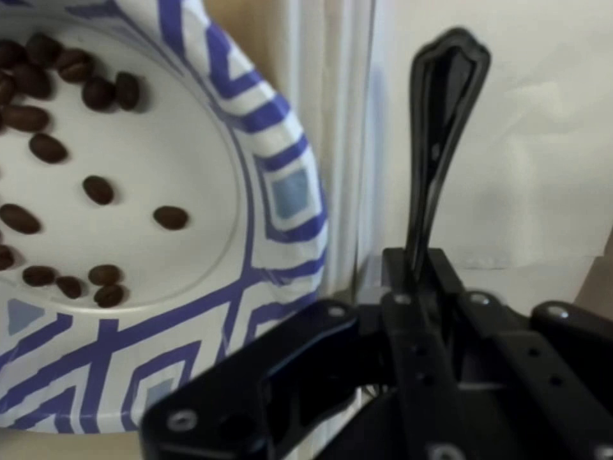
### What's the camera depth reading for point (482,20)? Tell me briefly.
About 14.0 cm from the camera.

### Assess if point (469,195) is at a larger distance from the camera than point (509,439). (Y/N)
Y

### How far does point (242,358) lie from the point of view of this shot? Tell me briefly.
It's roughly 10.2 cm from the lens.

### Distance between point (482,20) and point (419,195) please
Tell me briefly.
Roughly 5.7 cm in a straight line.

